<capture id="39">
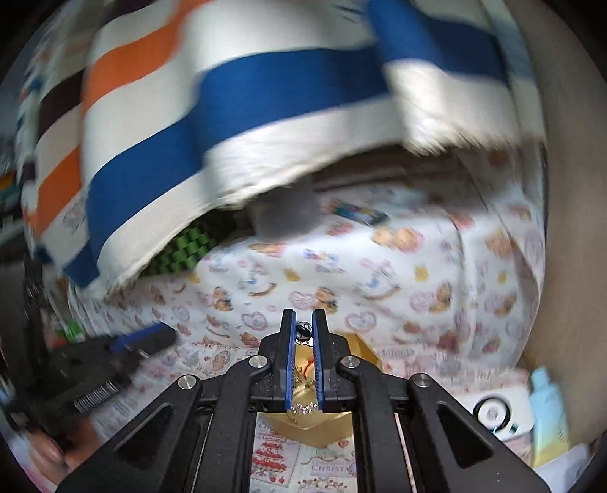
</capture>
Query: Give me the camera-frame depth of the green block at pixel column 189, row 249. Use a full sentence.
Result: The green block at pixel column 189, row 249 lies at roughly 248 millimetres from the camera.
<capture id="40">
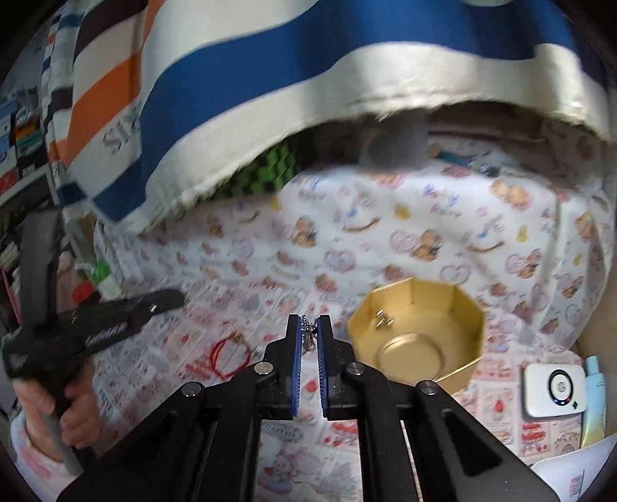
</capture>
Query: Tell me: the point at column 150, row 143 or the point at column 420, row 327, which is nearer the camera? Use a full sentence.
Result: Out of the point at column 150, row 143 and the point at column 420, row 327, closest to the camera is the point at column 150, row 143.
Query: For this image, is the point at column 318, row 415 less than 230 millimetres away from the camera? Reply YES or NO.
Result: YES
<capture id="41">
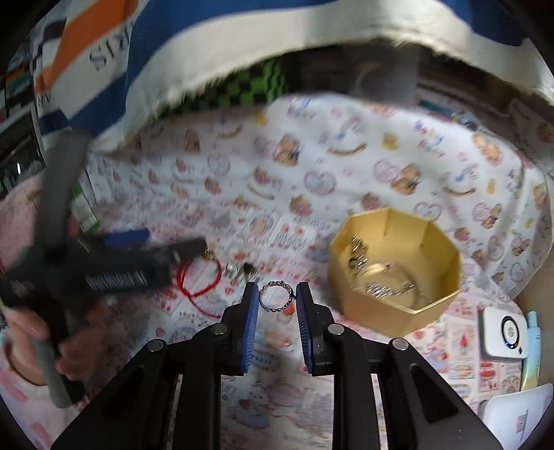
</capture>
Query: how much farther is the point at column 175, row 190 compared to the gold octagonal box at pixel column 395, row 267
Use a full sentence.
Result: The point at column 175, row 190 sits deeper in the scene than the gold octagonal box at pixel column 395, row 267, by 136 millimetres.
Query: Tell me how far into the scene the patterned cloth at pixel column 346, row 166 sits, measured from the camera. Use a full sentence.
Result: The distance from the camera to the patterned cloth at pixel column 346, row 166 is 203 millimetres.
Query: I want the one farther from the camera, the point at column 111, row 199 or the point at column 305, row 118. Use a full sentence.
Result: Comparing the point at column 111, row 199 with the point at column 305, row 118, the object at greater depth is the point at column 111, row 199.
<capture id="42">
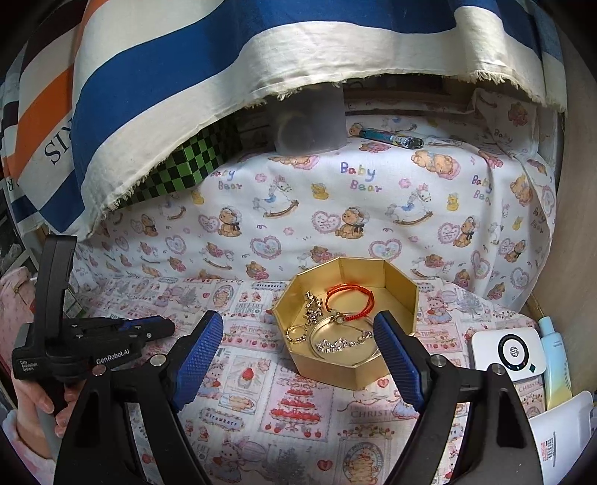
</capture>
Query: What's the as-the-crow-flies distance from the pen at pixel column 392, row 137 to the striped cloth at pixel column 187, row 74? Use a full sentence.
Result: The striped cloth at pixel column 187, row 74 lies at a distance from the pen at pixel column 392, row 137 of about 198 millimetres.
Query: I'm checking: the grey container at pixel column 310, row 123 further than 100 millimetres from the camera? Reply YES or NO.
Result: YES
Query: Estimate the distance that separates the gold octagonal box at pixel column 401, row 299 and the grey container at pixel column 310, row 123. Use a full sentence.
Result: The distance from the gold octagonal box at pixel column 401, row 299 to the grey container at pixel column 310, row 123 is 186 millimetres.
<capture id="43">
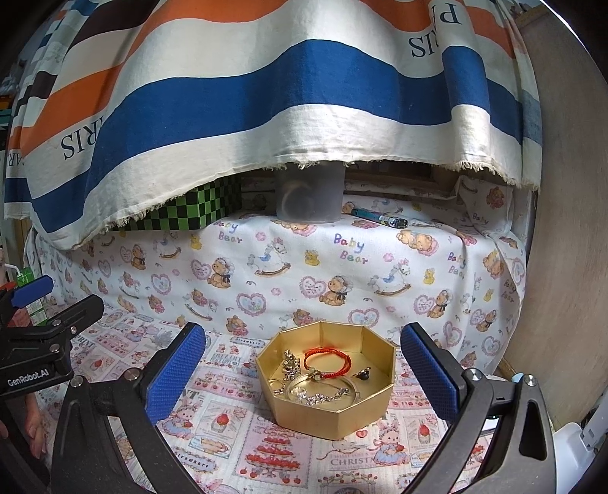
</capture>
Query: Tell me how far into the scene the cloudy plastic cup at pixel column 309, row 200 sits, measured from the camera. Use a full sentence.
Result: The cloudy plastic cup at pixel column 309, row 200 lies at roughly 238 millimetres from the camera.
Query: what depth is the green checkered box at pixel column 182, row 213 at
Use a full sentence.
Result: From the look of it, the green checkered box at pixel column 182, row 213 is 212 millimetres from the camera.
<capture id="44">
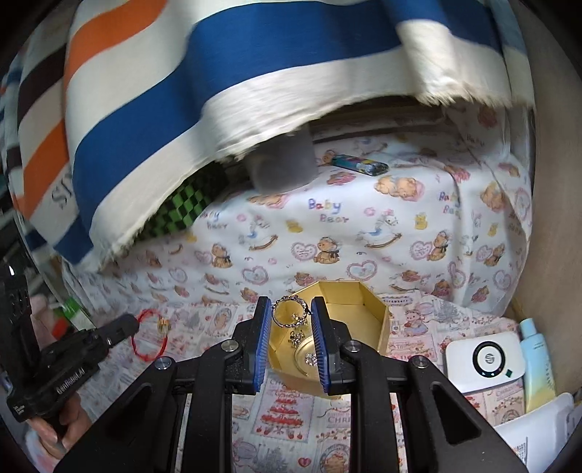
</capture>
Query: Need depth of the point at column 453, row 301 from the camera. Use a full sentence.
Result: The point at column 453, row 301 is at a depth of 215 millimetres.
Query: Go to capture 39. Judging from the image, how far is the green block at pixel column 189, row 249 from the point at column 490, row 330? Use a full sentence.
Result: The segment joining the green block at pixel column 189, row 249 and the point at column 490, row 330 has a length of 384 millimetres.
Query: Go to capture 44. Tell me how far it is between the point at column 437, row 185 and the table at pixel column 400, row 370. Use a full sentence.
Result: As the crow flies, the point at column 437, row 185 to the table at pixel column 400, row 370 is 176 millimetres.
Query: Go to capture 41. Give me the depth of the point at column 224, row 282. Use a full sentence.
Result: The camera's distance to the point at column 224, row 282 comes out to 197 millimetres.
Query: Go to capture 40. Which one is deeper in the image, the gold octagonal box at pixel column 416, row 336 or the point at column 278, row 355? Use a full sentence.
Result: Ranking the point at column 278, row 355 and the gold octagonal box at pixel column 416, row 336 by depth, the farther comes out as the gold octagonal box at pixel column 416, row 336.
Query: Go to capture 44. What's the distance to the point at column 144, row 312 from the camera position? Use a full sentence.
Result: Relative to the camera, the point at column 144, row 312 sits at a depth of 345 millimetres.
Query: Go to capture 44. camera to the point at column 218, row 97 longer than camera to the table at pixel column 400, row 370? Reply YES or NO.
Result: YES
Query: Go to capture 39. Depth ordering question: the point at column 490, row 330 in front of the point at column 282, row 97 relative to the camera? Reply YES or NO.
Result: NO
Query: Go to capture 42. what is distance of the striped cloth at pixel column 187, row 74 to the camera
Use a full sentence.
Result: The distance between the lens and the striped cloth at pixel column 187, row 74 is 134 millimetres.
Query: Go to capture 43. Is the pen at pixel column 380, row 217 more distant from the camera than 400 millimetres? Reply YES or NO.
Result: NO
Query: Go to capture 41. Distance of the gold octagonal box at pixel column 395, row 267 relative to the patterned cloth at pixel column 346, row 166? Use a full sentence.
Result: The gold octagonal box at pixel column 395, row 267 lies at a distance from the patterned cloth at pixel column 346, row 166 of about 113 millimetres.
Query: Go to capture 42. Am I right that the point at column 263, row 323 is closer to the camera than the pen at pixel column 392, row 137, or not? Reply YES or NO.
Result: NO
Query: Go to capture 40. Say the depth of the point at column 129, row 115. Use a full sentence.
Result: The depth of the point at column 129, row 115 is 202 millimetres.
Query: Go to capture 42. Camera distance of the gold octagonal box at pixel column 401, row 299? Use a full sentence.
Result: Along the camera's viewing axis, the gold octagonal box at pixel column 401, row 299 is 204 millimetres out.
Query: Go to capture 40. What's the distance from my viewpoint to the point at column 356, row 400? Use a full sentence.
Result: Measured from the camera, the point at column 356, row 400 is 68 millimetres away.
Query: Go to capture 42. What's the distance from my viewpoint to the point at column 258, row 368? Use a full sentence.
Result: The depth of the point at column 258, row 368 is 184 millimetres.
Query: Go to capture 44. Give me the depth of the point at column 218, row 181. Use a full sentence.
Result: From where the picture was taken, the point at column 218, row 181 is about 299 millimetres away.
